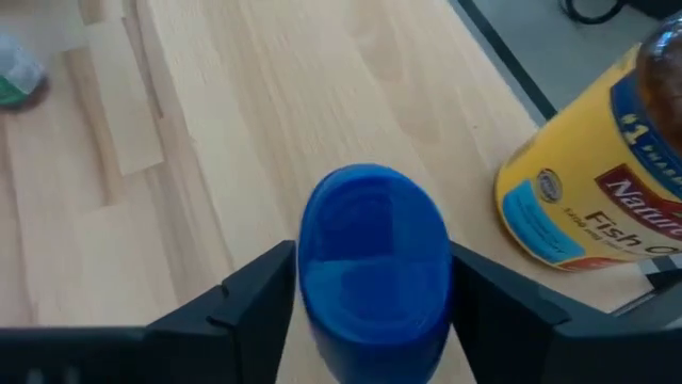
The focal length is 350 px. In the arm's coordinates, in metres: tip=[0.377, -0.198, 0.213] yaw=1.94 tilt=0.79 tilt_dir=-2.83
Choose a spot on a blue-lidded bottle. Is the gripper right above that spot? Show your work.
Blue-lidded bottle: pixel (372, 266)
Going straight down, the gripper lands at: (371, 252)
Gap right in the image ≈ -0.004 m
Gap up in the image ≈ -0.009 m
Image right, in the arm's axes = (cos(yaw), sin(yaw)) = (cos(1.94), sin(1.94)) = (-0.361, 0.933)
Image up, in the arm's axes = (-sin(yaw), cos(yaw)) = (-0.933, -0.361)
Move = gap right × image right + gap up × image up = -0.004 × (-0.361, 0.933) + (-0.009) × (-0.933, -0.361) = (0.010, 0.000) m
Goal = tip + move = (0.377, -0.198) + (0.010, 0.000) = (0.387, -0.198) m
Length of the move = √(0.010² + 0.000²) = 0.010 m
Lined up (within 0.02 m)? 0.010 < 0.02, so yes
